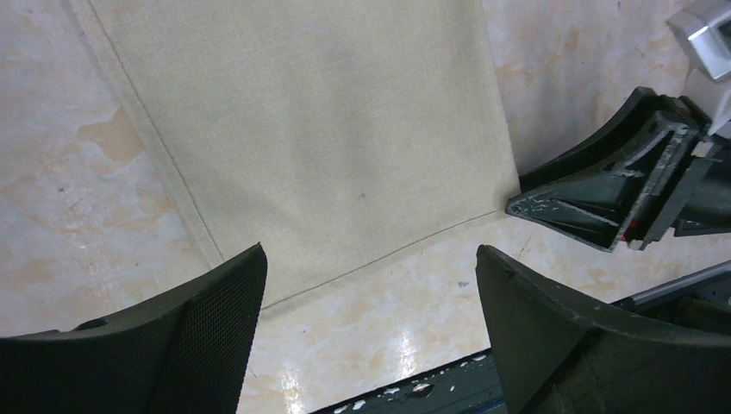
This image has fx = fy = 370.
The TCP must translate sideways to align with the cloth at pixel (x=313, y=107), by 0.040 m left.
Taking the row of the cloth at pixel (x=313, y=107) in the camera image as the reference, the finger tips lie below it.
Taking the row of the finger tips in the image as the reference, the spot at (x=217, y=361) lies below it.
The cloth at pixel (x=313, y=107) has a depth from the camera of 0.255 m.
